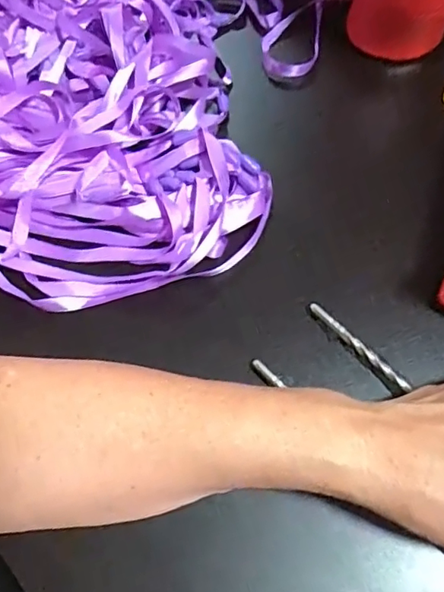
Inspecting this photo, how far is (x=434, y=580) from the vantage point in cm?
27.7

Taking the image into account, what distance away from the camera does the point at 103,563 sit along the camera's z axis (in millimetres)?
276

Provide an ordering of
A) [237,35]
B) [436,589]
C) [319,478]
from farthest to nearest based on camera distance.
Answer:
[237,35]
[436,589]
[319,478]

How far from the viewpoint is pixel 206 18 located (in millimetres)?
436

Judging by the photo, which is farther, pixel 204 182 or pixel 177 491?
pixel 204 182

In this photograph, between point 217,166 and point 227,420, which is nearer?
point 227,420

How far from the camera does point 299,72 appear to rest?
424mm

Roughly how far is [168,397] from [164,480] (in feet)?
0.122

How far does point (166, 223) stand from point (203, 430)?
0.147 metres

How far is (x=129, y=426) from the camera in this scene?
0.242 m

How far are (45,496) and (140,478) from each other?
46 millimetres

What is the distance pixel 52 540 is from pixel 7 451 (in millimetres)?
69

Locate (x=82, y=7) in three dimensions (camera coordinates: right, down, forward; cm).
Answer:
(-10.9, -22.5, 38.8)

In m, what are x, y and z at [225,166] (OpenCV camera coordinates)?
(0.000, -0.087, 0.350)

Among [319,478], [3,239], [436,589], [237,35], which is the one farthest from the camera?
[237,35]

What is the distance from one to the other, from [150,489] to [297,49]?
0.365 meters

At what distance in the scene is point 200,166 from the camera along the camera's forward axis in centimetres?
35.7

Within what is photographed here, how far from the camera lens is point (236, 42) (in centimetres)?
44.6

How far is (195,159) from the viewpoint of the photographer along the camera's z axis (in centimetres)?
35.8

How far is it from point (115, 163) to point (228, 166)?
0.078m

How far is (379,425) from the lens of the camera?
25.6 centimetres

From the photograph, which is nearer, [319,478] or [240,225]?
[319,478]

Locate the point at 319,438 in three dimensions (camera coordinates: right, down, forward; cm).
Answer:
(4.1, 6.2, 24.6)
